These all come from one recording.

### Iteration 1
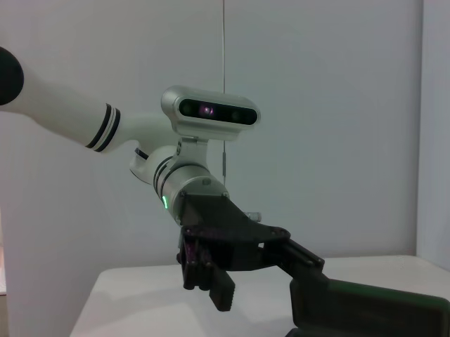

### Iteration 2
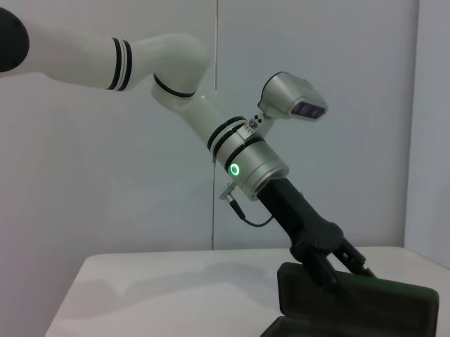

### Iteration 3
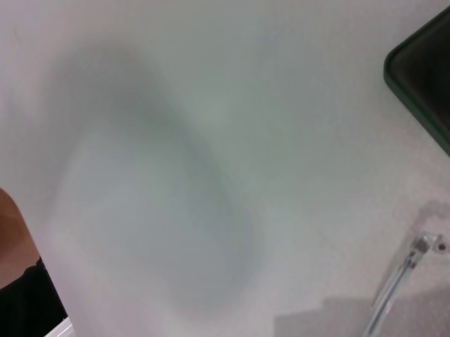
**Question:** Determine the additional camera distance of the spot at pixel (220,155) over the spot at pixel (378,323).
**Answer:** around 3.3 centimetres

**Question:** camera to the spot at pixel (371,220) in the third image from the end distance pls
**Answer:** around 81.6 centimetres

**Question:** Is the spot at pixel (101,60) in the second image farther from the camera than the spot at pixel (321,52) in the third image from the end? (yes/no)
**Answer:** no

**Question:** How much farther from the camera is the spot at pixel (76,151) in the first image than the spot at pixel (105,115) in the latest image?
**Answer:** 45.8 centimetres

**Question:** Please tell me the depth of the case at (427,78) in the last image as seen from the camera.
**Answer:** around 19.2 centimetres

